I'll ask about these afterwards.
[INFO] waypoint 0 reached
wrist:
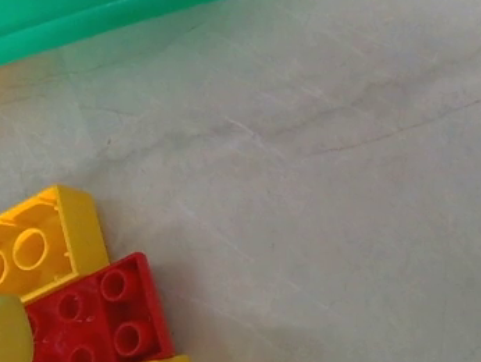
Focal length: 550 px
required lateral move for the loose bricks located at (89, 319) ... Left.
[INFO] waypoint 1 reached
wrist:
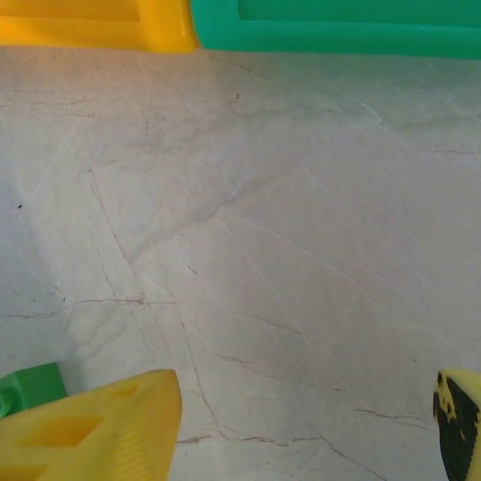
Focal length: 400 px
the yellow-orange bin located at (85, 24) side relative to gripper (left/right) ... Left.
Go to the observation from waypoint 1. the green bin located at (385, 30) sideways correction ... Right 0.9 inches.
